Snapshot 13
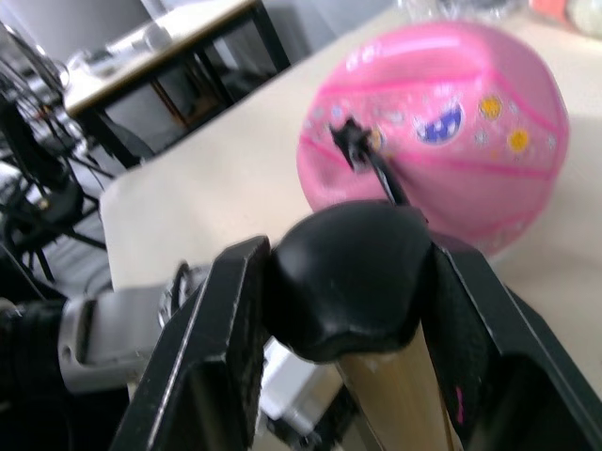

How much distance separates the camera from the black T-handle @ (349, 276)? about 0.073 m
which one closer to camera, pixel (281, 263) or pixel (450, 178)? pixel (281, 263)
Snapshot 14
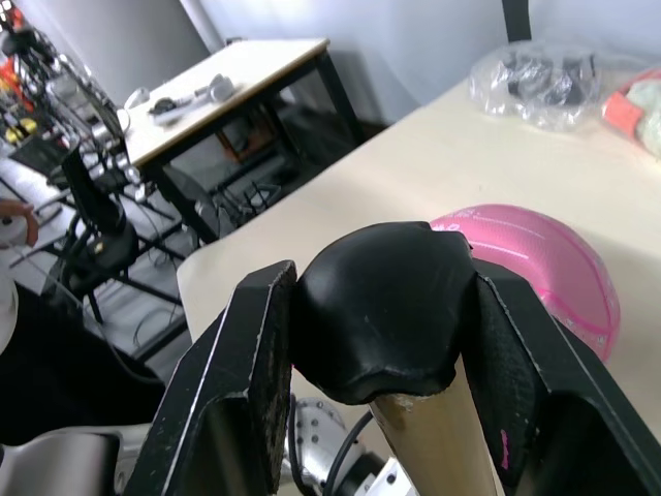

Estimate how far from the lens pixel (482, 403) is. about 0.077 m
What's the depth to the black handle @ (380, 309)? about 0.076 m
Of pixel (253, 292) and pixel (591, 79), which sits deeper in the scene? pixel (591, 79)
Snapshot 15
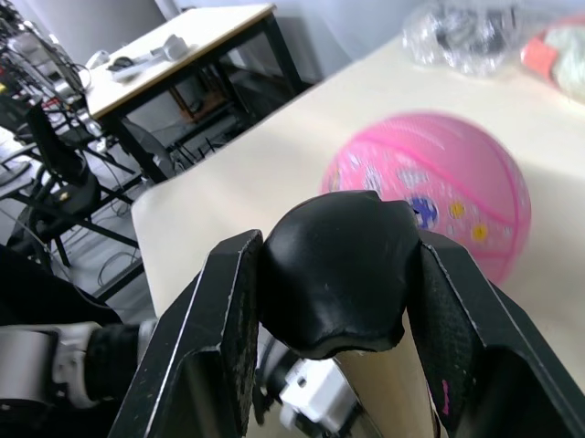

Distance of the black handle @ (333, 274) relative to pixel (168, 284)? about 0.478 m
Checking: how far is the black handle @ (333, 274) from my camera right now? about 0.077 m
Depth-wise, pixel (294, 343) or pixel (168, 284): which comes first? pixel (294, 343)
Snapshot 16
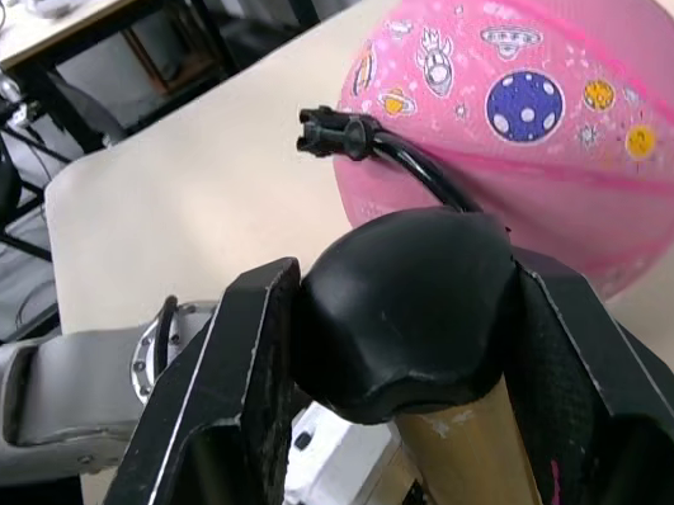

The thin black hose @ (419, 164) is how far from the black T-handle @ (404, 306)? about 0.091 m
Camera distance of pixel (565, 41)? about 0.163 m
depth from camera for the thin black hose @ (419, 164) about 0.157 m
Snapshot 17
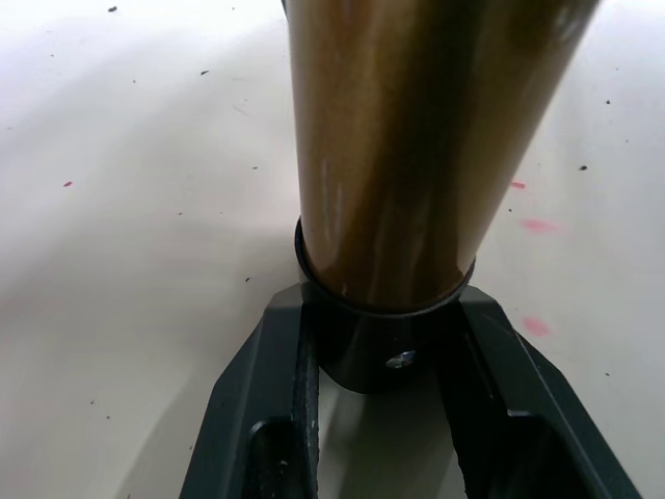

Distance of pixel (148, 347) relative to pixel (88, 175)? about 0.070 m
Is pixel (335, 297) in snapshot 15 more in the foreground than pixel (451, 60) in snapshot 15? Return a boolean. true
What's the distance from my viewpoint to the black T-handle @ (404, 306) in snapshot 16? about 0.075 m
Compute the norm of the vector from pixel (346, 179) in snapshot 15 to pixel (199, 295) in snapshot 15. about 0.228 m
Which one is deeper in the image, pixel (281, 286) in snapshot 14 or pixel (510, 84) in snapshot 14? pixel (510, 84) in snapshot 14
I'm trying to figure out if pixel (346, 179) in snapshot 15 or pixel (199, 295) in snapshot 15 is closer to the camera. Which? pixel (199, 295) in snapshot 15
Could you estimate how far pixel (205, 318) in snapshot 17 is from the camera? about 0.101 m
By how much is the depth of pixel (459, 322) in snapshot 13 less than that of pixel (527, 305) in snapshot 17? 0.038 m
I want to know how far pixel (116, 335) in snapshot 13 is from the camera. about 0.220 m
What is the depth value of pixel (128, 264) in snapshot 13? about 0.458 m
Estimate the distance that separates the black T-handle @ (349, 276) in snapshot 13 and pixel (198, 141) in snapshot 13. about 0.643 m
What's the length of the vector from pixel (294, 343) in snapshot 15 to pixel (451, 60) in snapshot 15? about 0.670 m
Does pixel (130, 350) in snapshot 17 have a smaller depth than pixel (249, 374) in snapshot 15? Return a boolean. false
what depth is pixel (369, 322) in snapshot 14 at about 0.075 m
